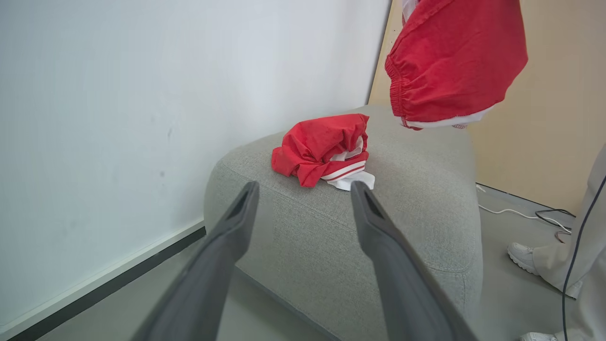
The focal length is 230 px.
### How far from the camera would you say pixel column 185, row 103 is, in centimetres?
Its depth is about 53.2 centimetres.

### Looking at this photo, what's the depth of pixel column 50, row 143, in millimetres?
About 352 millimetres from the camera.

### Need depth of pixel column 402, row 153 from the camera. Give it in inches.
About 22.2 inches from the camera.

